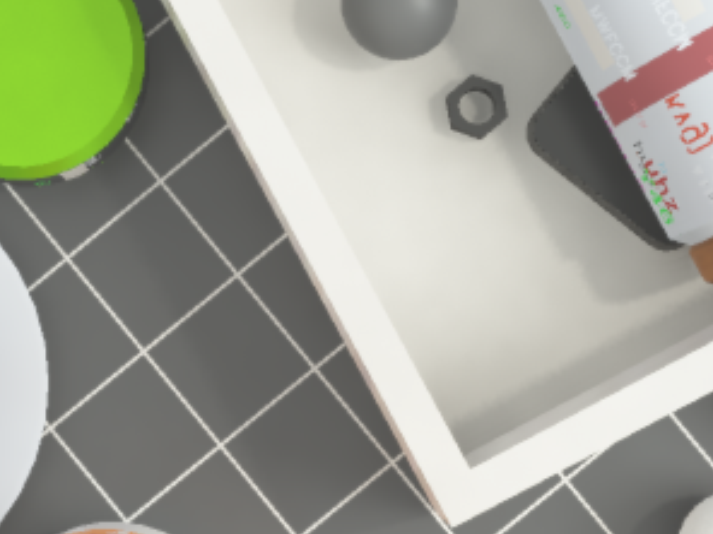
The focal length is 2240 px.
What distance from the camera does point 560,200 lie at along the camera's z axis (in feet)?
2.604

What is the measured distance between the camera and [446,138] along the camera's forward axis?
794 mm

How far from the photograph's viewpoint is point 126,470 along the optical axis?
0.787m

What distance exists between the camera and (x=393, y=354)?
717mm

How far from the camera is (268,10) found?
0.794 metres

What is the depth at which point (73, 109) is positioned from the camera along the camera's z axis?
758 millimetres

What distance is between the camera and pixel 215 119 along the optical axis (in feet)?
2.606

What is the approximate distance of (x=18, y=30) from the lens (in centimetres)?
75.9

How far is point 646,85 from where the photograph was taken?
0.726 meters
